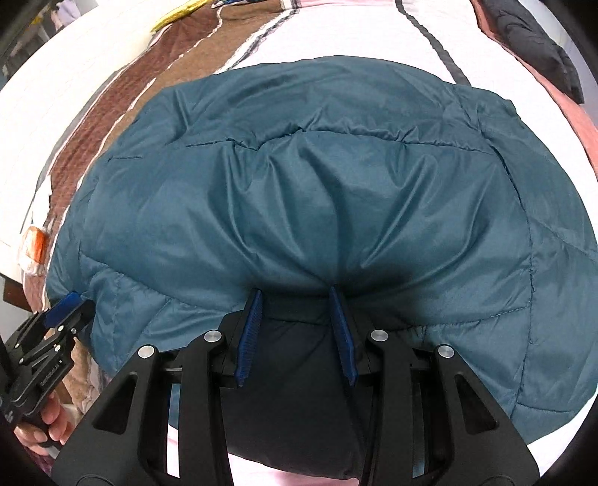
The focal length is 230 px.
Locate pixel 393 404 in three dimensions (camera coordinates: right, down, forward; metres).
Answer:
(0.024, 0.040, 0.043)

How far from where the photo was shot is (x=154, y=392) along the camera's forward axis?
4.6 centimetres

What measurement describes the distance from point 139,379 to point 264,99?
0.183 m

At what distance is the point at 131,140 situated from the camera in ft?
0.563

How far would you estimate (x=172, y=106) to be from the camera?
0.591 feet

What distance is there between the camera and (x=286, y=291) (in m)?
0.115

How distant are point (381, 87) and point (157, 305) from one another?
0.219m

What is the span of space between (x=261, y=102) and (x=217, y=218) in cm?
10.1

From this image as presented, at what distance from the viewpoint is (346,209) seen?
10.6 cm

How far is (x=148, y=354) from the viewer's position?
5.6 centimetres

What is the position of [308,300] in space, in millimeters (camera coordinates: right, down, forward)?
(6, 30, 114)

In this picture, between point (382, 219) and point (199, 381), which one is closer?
point (199, 381)

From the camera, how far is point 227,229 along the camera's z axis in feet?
0.379

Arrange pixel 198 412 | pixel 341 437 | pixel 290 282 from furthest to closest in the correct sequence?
pixel 290 282
pixel 341 437
pixel 198 412

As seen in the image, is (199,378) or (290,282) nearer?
(199,378)

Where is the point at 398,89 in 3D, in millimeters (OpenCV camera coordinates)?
(76, -114, 131)

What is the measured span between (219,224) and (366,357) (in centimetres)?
9.2

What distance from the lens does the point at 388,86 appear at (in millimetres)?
131

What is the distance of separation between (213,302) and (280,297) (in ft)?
0.127

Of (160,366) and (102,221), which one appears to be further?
(102,221)

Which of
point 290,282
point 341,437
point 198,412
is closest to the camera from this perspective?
point 198,412

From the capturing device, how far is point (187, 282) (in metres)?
0.124
